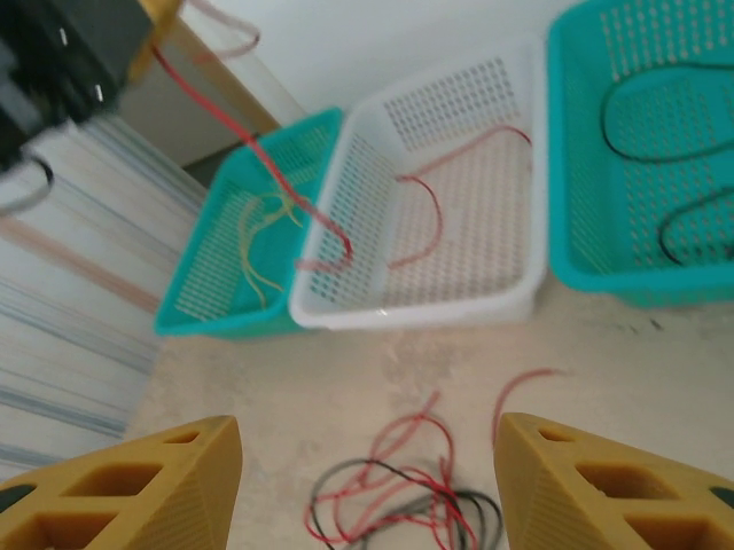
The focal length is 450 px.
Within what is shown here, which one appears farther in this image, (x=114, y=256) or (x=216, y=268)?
(x=114, y=256)

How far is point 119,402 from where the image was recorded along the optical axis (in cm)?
79.0

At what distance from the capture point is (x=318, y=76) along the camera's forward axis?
747 mm

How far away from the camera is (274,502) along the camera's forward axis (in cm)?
49.4

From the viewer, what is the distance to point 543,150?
399 mm

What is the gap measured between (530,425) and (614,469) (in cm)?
1.6

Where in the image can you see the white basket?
(413, 303)

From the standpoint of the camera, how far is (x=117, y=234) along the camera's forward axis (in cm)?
83.0

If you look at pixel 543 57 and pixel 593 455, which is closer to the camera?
pixel 593 455

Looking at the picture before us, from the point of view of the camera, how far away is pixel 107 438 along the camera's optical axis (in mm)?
766

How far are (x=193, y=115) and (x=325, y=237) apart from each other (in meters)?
2.740

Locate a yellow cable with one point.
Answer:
(244, 246)

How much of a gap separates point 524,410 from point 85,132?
0.844 metres

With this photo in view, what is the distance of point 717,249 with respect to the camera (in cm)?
37.2

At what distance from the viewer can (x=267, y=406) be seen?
576 mm

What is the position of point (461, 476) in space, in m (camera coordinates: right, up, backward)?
(0.086, -0.181, -0.398)

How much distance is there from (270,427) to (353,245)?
0.247m

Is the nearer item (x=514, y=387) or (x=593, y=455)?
(x=593, y=455)

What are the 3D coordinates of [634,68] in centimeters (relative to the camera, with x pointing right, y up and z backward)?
(30.1, 22.8, -49.9)
